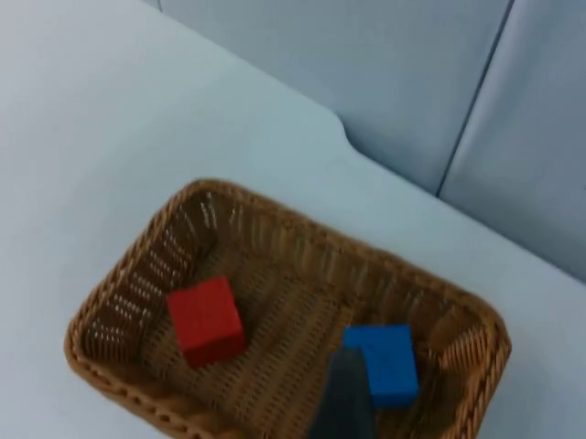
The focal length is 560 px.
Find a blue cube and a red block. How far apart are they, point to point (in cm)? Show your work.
Blue cube: pixel (385, 345), depth ≈ 40.1 cm
Red block: pixel (202, 310), depth ≈ 42.1 cm
Offset in the image plane ≈ 13.6 cm
Depth offset = 42.1 - 40.1 = 2.0 cm
Distance = √(offset in the image plane² + depth offset²) = √(13.6² + 2.0²) = 13.7 cm
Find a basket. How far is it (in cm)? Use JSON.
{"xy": [304, 281], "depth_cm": 48.5}
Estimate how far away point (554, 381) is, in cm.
44.9
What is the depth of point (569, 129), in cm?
41.8
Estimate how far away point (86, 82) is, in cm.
62.2
